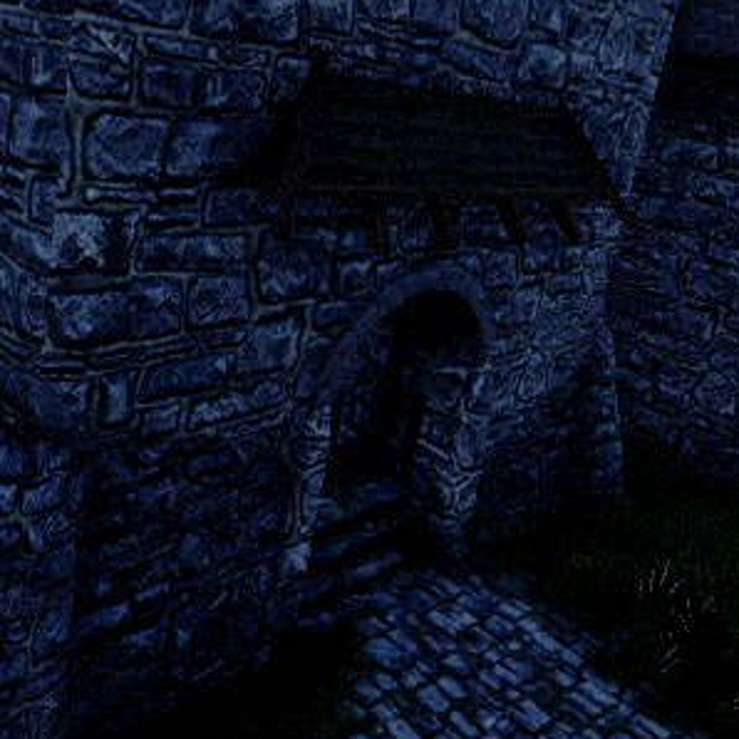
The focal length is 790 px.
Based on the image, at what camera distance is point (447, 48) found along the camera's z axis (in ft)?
27.5

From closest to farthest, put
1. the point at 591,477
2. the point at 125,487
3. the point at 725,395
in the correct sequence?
the point at 125,487 → the point at 591,477 → the point at 725,395

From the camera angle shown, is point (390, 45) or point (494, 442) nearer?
point (390, 45)

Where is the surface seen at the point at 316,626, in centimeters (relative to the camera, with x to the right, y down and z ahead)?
(-70, 300, 1015)

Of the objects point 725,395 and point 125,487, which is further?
point 725,395

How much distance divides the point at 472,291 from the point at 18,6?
6.44 m

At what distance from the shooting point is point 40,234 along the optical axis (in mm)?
6050

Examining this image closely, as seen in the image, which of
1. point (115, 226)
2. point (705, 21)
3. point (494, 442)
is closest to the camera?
point (115, 226)

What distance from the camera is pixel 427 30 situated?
26.4ft

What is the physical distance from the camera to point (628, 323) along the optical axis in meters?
17.9

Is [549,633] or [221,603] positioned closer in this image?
[221,603]

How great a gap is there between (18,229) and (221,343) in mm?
2254

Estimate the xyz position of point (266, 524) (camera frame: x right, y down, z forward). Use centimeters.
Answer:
(-116, 164, 895)

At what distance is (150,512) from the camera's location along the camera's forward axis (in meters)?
7.57

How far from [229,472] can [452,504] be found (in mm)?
4491

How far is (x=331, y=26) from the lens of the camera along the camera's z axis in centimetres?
708

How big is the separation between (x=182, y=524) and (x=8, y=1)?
16.6ft

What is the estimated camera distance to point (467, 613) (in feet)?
36.1

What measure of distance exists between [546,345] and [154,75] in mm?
8109

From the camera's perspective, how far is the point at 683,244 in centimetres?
1680

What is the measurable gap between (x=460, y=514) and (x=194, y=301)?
6.16 metres

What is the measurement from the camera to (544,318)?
12.2 meters

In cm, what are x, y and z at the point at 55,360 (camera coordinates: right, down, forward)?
(-263, -7, 646)
